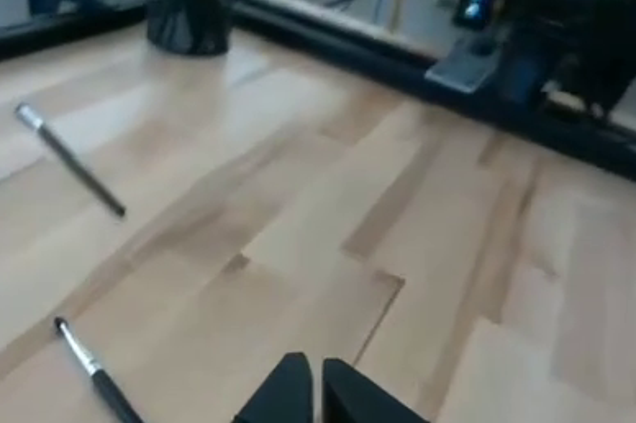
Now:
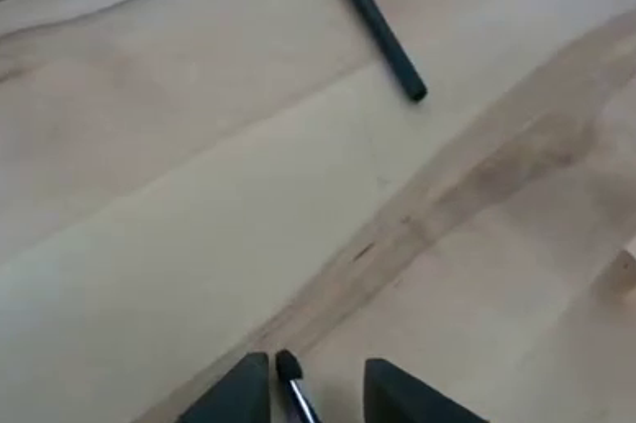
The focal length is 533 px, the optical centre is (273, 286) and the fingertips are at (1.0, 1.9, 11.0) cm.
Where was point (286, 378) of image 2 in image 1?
[59, 325]
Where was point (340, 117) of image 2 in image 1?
[79, 229]
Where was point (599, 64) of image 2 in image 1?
[226, 178]
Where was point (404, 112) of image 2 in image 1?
[114, 220]
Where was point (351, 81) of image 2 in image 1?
[84, 212]
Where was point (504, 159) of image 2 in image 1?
[173, 229]
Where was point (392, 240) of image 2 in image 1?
[111, 272]
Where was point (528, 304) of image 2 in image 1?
[187, 284]
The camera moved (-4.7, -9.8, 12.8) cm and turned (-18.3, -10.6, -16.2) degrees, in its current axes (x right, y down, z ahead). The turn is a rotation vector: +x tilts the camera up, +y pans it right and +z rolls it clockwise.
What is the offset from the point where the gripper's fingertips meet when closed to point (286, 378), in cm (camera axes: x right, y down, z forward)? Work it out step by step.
Same point in image 1: (59, 325)
Lens distortion: small
With the camera's turn undone = (59, 325) rotated by (18.3, 10.6, 16.2) degrees = (181, 108)
Disparity in y = 108 − 378 = -270 px
Pixels from centre = 108 − 286 = -178 px
Depth = (focal length × move down − pixels from centre × move ahead) / disparity = (533 × (-9.8) − (-178) × 12.8) / (-270) = (-5223.4 − (-2278.4)) / (-270) = -2945 / (-270) = 10.9 cm
Right of the camera = (x − centre x) × depth / focal length = (286 − 273) × 10.9 / 533 = 0.3 cm
Down from the camera = (y − centre y) × depth / focal length = (378 − 286) × 10.9 / 533 = 1.9 cm
From the fingertips = (right, down, depth) − fingertips = (0.3, 1.9, 10.9) − (1.0, 1.9, 11.0) = (-0.7, 0.0, -0.1) cm
Between the fingers? yes
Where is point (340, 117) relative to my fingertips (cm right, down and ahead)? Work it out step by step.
Same point in image 1: (79, 229)
Lens distortion: small
With the camera's turn undone = (79, 229) rotated by (18.3, 10.6, 16.2) degrees = (220, 10)
Disparity in x = 220 − 340 = -120 px
Pixels from centre = 220 − 273 = -53 px
Depth = (focal length × move right − pixels from centre × move ahead) / disparity = (533 × (-4.7) − (-53) × 12.8) / (-120) = (-2505.1 − (-678.4)) / (-120) = -1826.7 / (-120) = 15.2 cm
Right of the camera = (x − centre x) × depth / focal length = (340 − 273) × 15.2 / 533 = 1.9 cm
Down from the camera = (y − centre y) × depth / focal length = (117 − 286) × 15.2 / 533 = -4.8 cm
From the fingertips = (right, down, depth) − fingertips = (1.9, -4.8, 15.2) − (1.0, 1.9, 11.0) = (0.9, -6.7, 4.2) cm
Between the fingers? no
